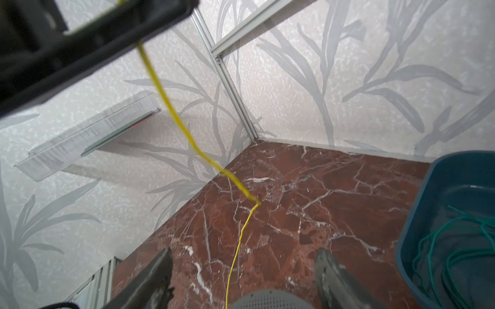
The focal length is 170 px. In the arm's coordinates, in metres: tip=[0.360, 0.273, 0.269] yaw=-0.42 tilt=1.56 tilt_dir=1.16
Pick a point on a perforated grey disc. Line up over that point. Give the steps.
Perforated grey disc: at (263, 298)
Going straight down, the gripper lands at: (239, 255)
Gap right in the picture ≈ -0.057 m, after correcting for the viewing angle (in raw pixels, the point is right of the landing spot)
Gap up in the picture ≈ 0.072 m, after correcting for the viewing angle (in raw pixels, the point is below the landing spot)
Picture right, in the arm's axes = (cos(yaw), sin(yaw)) = (cos(-0.42), sin(-0.42)) = (0.913, -0.408)
Picture up, in the arm's axes = (-sin(yaw), cos(yaw)) = (0.408, 0.913)
Move = gap right · picture right + gap up · picture up = -0.057 · (0.913, -0.408) + 0.072 · (0.408, 0.913) = (-0.023, 0.089) m
Target = tip + move = (0.360, 0.273) + (-0.023, 0.089) = (0.337, 0.362) m
Distance to move = √((-0.023)² + 0.089²) = 0.092 m
Lined up before the move (within 0.02 m)? 0.092 ≥ 0.02, so no
